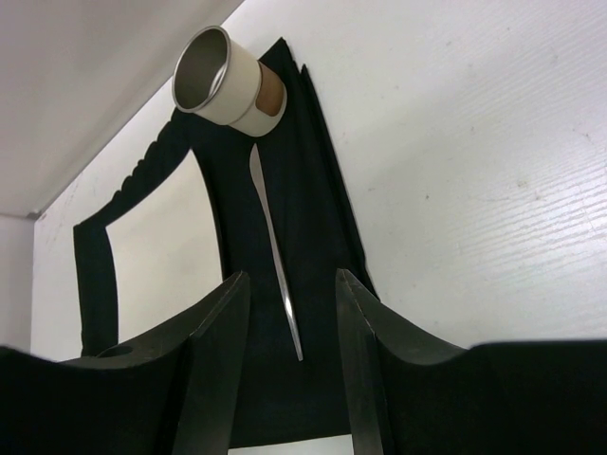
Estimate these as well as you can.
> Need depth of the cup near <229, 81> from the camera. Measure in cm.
About 30.0 centimetres.
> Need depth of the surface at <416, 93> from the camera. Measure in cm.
About 28.6 centimetres.
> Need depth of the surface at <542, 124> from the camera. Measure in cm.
About 23.0 centimetres.
